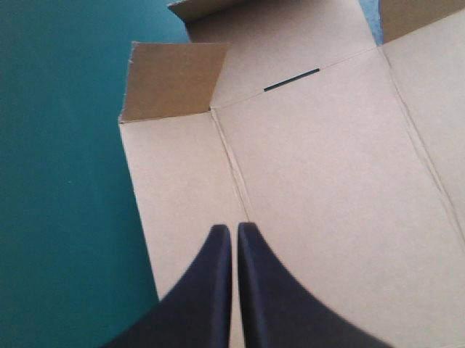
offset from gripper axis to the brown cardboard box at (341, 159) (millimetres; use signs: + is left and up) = [-110, -56]
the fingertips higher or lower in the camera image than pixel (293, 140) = lower
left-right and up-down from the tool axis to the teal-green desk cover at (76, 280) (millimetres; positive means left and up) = [160, -185]
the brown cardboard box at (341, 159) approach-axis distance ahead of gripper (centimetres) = 22.7
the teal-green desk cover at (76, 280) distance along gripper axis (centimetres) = 20.9
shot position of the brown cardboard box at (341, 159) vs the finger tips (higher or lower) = higher
